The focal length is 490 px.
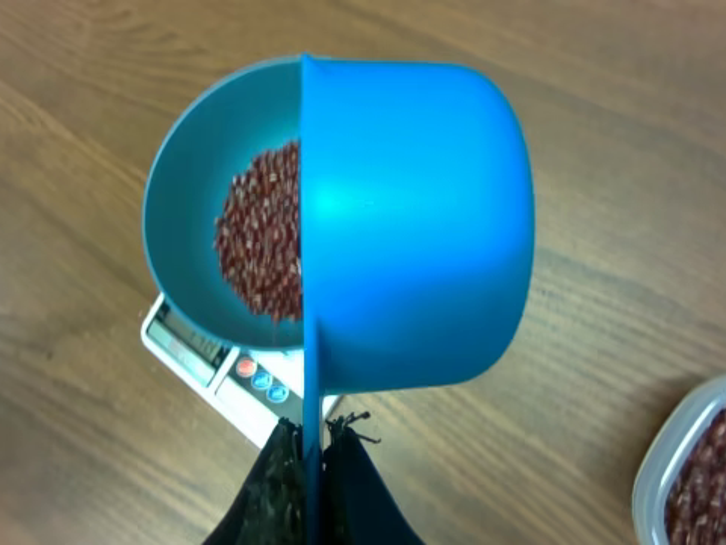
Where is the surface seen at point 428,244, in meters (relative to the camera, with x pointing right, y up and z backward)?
(0.011, 0.005, -0.087)

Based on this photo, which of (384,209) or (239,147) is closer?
(384,209)

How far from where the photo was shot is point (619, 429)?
30.6cm

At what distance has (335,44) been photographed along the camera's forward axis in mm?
390

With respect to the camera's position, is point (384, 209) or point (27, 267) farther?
point (27, 267)

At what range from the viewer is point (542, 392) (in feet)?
1.040

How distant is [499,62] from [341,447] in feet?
1.150

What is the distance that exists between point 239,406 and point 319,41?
289 millimetres

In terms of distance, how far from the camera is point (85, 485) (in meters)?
0.359

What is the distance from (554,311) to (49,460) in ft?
1.289

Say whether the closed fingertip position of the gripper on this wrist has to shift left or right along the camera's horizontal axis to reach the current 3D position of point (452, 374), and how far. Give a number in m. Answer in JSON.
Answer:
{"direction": "right", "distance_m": 0.025}

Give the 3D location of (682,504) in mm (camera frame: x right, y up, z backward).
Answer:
(168, -122, -269)

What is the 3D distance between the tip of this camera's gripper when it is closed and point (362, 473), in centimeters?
2.5

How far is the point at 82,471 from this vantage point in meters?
0.361

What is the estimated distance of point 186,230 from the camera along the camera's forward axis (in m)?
0.303

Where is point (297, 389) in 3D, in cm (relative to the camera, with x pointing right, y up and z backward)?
(-4.4, -7.8, -32.5)

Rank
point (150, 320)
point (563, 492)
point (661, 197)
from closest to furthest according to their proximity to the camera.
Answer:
point (563, 492) → point (661, 197) → point (150, 320)

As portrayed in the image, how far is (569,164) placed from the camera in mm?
340

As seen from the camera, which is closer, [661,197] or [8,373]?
[661,197]

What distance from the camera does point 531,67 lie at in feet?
1.173

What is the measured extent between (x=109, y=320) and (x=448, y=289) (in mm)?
366

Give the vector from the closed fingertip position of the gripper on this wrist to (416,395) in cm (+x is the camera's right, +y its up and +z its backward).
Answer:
(4.2, -4.7, -23.5)

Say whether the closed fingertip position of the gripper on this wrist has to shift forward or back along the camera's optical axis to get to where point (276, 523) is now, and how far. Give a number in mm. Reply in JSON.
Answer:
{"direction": "back", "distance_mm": 37}

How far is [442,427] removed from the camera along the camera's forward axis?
324 millimetres

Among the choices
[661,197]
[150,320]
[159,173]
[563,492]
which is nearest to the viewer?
[159,173]

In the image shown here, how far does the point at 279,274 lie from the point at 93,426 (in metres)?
0.208

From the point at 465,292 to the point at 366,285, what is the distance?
0.72 inches
